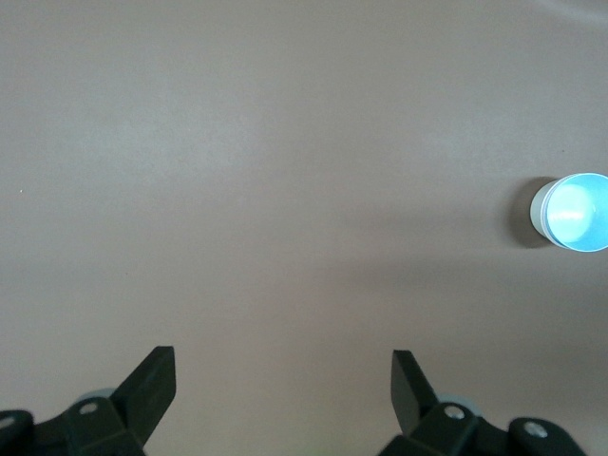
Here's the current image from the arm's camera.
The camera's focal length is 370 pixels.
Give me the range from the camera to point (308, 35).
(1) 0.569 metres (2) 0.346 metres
1
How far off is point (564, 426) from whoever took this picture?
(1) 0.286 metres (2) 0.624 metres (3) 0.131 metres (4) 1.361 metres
2
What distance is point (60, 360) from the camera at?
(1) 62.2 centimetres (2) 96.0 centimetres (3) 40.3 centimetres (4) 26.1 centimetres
1
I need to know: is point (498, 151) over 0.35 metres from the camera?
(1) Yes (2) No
1
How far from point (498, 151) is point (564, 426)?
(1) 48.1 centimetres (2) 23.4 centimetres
1
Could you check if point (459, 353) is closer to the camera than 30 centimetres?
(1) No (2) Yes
1
